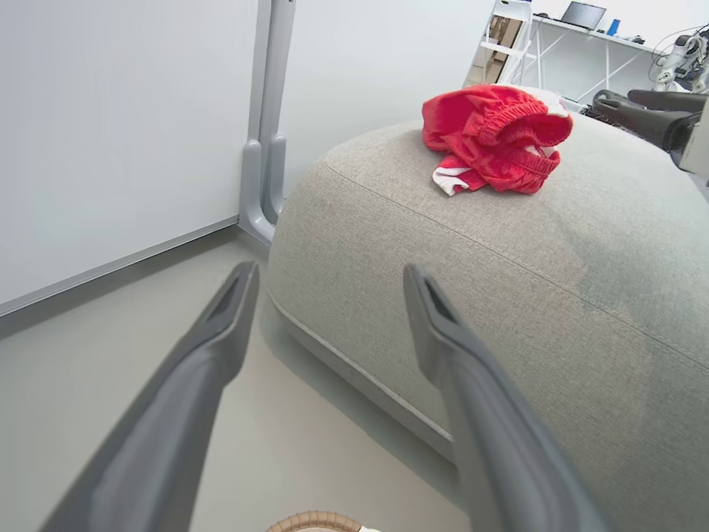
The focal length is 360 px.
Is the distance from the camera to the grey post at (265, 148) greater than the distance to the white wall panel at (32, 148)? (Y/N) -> Y
